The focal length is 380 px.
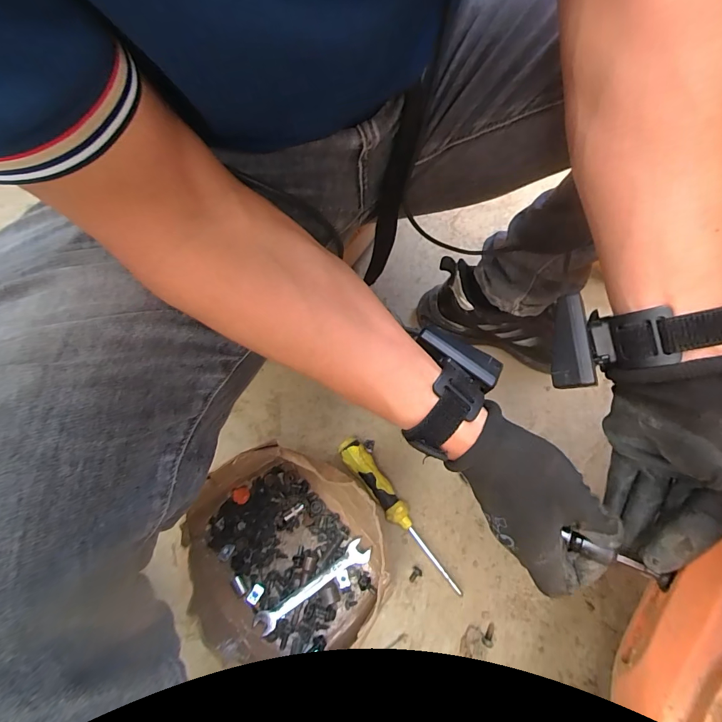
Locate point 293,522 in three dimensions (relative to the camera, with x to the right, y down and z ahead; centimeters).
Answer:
(-7.8, 18.5, 43.6)

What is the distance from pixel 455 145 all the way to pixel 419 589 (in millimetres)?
440

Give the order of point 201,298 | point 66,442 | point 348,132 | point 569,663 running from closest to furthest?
point 66,442
point 201,298
point 348,132
point 569,663

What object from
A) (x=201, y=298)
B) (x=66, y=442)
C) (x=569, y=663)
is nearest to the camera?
(x=66, y=442)

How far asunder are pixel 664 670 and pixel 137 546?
0.988 ft

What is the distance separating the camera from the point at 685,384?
224 mm

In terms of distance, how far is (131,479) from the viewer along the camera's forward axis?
0.199 meters

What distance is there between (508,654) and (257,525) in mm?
293

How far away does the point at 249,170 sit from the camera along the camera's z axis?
10.54 inches

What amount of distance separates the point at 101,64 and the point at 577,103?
237 mm

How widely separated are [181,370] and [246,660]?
306mm

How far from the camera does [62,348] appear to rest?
190 millimetres

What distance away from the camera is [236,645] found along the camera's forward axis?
364 mm

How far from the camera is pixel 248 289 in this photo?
21.0 centimetres

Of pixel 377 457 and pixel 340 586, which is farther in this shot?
pixel 377 457

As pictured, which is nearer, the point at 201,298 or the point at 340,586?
the point at 201,298

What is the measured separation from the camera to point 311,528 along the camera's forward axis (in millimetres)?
430

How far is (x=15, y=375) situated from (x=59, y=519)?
0.069 meters

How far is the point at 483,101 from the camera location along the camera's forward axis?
0.957 ft

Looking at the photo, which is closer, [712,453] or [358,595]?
[712,453]

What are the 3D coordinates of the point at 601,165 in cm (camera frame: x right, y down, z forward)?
(13.8, -11.2, 21.8)

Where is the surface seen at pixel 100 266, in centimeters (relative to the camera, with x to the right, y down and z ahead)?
(-15.4, -5.6, 22.5)

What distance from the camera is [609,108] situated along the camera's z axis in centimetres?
20.6
